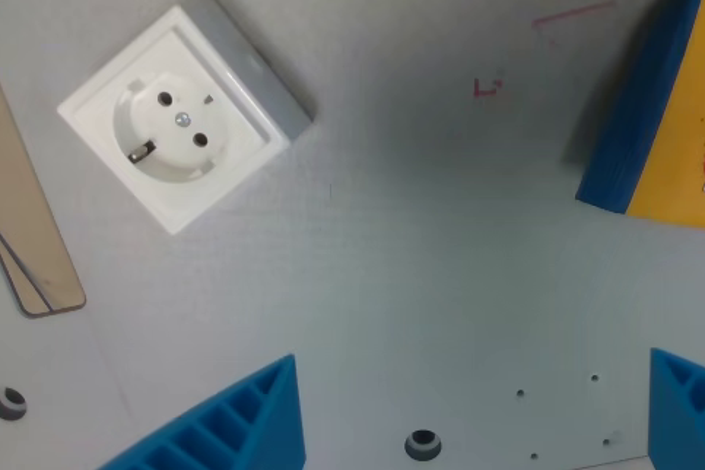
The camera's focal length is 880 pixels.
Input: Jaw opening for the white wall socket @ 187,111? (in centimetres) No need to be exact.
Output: ~7 cm
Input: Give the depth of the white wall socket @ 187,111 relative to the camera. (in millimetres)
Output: ~339 mm
